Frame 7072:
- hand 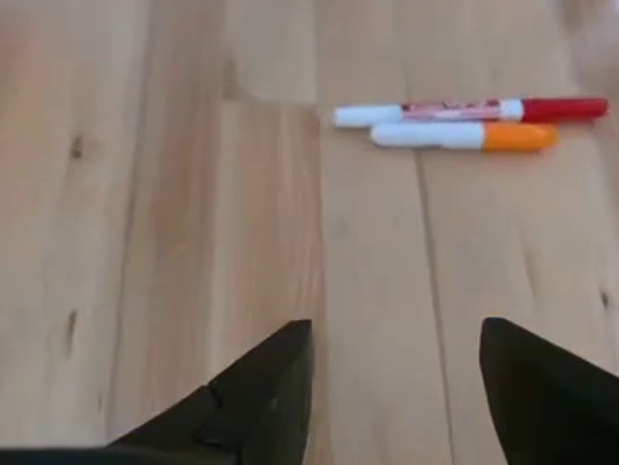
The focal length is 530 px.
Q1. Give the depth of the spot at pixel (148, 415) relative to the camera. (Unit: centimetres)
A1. 18.5

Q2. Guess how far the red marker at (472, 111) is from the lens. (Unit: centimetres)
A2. 23.9

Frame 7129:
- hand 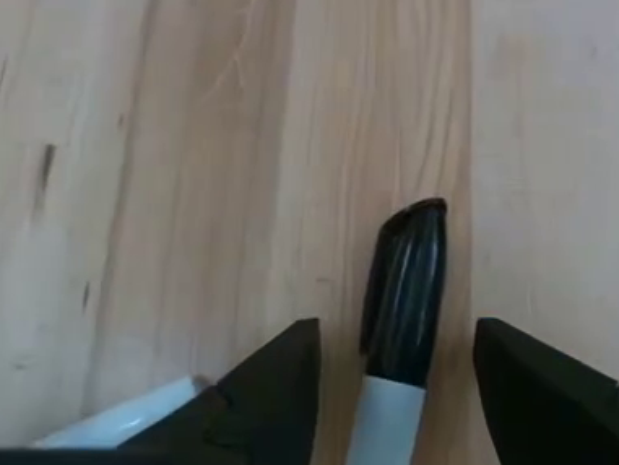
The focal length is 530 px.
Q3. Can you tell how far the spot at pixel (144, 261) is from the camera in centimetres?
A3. 9.6

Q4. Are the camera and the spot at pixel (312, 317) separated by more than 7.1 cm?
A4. Yes.

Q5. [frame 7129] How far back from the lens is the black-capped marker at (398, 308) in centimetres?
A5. 9.0

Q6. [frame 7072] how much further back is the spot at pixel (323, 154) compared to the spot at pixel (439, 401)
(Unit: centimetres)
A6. 4.3

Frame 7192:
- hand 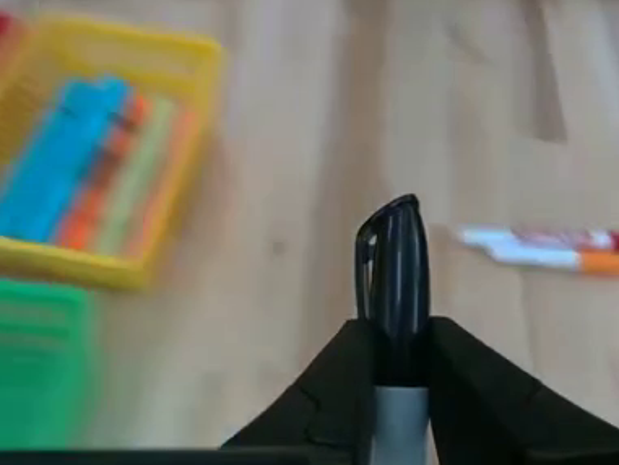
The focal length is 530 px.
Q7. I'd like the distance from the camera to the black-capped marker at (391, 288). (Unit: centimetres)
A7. 10.1

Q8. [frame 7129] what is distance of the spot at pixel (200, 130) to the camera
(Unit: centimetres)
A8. 10.1

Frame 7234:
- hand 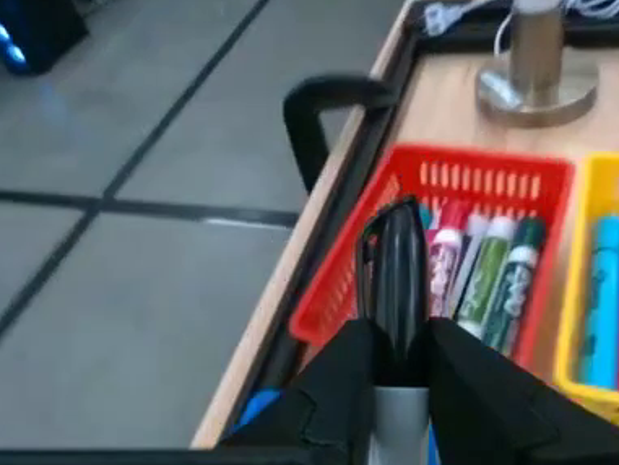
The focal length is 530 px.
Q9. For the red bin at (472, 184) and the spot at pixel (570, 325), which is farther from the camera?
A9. red bin at (472, 184)

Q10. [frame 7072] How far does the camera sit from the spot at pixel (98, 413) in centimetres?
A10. 18.4

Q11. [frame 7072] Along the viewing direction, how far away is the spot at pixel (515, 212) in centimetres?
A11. 23.0

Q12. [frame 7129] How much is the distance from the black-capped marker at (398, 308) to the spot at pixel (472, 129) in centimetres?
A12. 3.9

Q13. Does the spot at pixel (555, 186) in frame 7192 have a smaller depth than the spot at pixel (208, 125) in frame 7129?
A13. No.

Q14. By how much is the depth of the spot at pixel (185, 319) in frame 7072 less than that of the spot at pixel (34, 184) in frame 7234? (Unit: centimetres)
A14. 204.8

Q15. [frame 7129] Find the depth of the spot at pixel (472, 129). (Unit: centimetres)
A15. 10.2

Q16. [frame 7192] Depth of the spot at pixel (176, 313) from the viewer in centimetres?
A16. 28.3

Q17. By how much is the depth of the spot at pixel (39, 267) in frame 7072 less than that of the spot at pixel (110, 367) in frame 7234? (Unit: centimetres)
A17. 124.1

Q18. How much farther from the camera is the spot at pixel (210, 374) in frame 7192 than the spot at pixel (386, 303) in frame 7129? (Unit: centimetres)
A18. 17.4

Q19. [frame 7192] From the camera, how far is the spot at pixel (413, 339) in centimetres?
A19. 10.0

